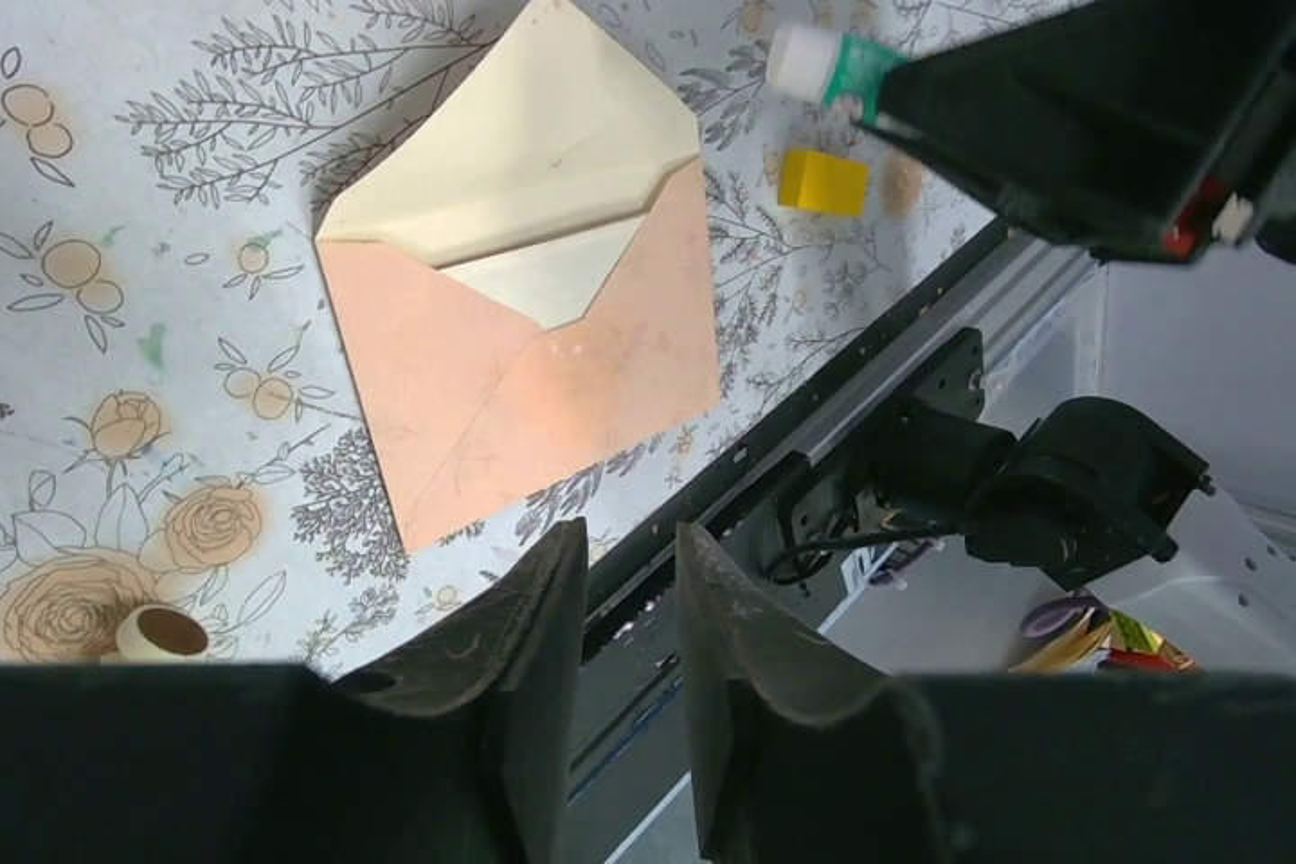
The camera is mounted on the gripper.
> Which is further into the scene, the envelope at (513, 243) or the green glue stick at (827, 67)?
the envelope
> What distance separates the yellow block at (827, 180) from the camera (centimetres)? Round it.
36 centimetres
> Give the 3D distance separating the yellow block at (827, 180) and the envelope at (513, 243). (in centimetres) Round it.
16 centimetres
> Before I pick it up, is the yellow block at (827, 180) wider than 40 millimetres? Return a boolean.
false
